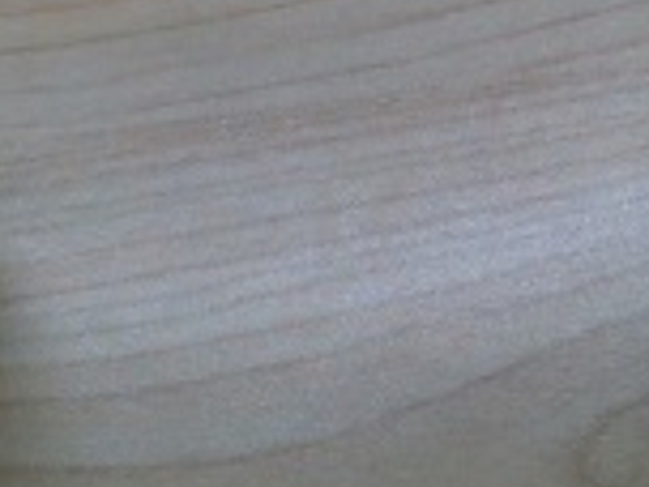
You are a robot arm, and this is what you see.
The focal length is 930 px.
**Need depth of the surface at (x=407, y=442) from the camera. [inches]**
approximately 4 inches

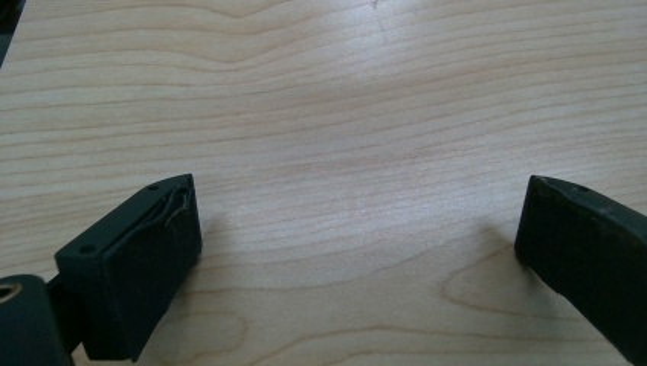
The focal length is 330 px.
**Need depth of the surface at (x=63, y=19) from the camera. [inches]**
approximately 6 inches

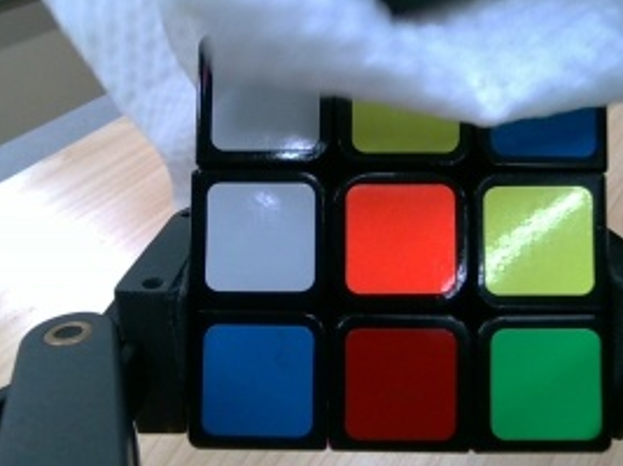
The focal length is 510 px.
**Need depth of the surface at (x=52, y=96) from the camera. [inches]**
approximately 60 inches

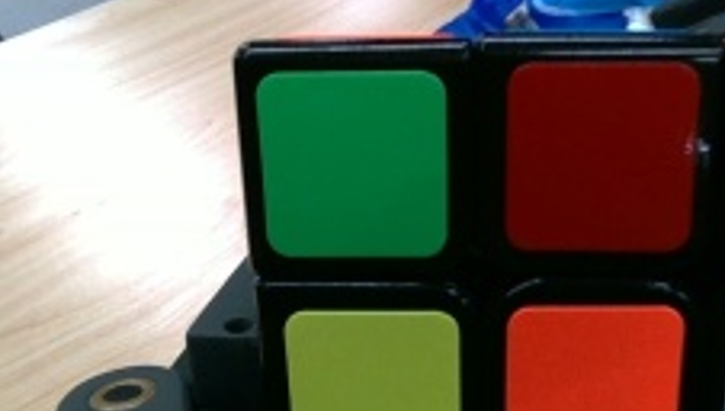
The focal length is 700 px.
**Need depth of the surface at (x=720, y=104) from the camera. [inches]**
approximately 2 inches

